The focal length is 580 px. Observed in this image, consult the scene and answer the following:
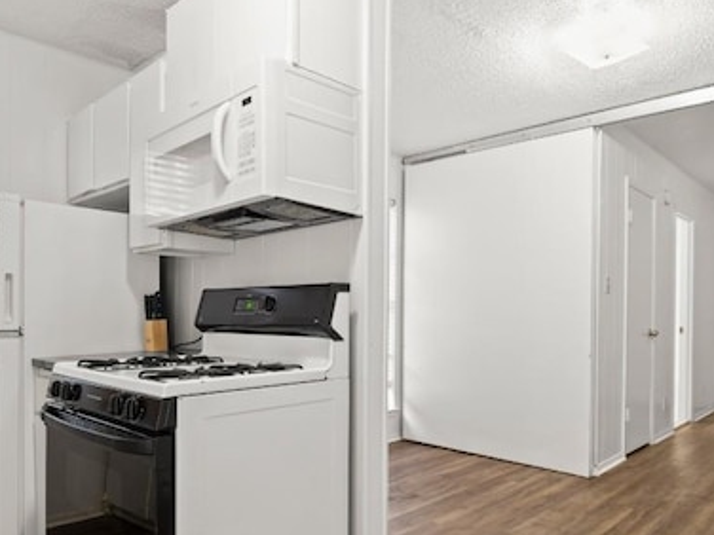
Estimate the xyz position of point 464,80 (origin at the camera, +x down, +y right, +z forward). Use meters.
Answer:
(-1.08, 0.63, 3.44)

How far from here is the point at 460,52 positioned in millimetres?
3078

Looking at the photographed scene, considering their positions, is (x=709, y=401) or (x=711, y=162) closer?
(x=711, y=162)

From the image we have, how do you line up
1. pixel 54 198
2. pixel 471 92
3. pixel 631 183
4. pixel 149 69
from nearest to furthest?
pixel 149 69 → pixel 54 198 → pixel 471 92 → pixel 631 183

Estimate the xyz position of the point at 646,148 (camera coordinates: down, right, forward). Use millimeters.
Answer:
(-943, 2330, 4701)

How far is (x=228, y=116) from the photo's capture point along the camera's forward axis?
1.84 m

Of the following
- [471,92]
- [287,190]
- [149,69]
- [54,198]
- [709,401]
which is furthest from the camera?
[709,401]

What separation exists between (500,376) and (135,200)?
2935mm

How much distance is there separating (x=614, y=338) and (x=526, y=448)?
1009 mm

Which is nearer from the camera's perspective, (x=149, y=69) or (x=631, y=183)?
(x=149, y=69)

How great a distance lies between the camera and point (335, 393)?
1.87 metres

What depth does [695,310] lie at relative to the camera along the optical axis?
5.94 meters

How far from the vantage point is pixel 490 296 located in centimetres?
438

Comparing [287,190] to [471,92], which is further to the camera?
[471,92]

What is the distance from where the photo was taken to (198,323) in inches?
91.8

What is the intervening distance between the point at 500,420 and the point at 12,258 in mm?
3345

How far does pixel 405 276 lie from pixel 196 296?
2.53m

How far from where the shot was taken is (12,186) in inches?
114

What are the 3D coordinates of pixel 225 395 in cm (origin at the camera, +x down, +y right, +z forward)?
(35, -36, 155)

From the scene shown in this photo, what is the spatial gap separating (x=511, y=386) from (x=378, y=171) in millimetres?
2721

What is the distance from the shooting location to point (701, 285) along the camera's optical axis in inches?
241

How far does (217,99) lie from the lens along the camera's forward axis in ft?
6.33

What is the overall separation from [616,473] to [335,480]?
2.86m
